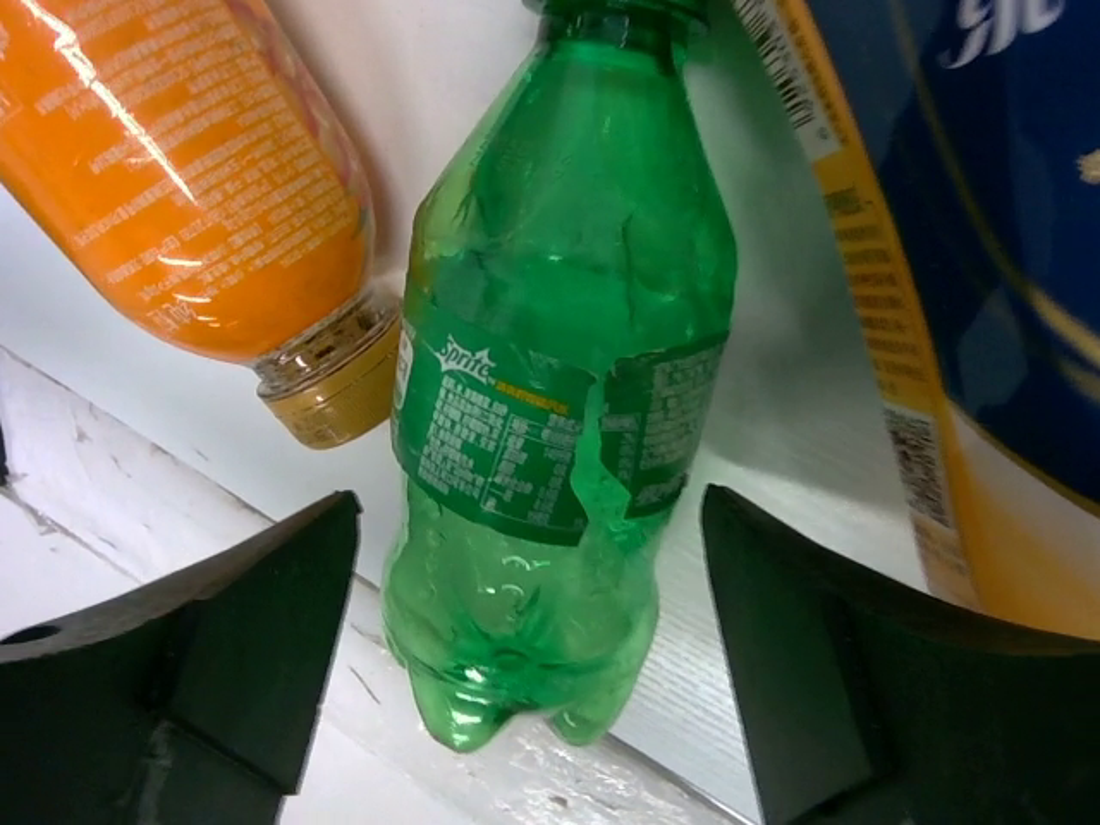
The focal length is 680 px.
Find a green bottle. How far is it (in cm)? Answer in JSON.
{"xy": [559, 430], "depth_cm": 11.8}
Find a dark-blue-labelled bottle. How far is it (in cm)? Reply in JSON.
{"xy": [980, 258], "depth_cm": 7.9}
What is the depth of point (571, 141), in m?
0.117
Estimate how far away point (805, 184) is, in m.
0.136
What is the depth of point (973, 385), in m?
0.086
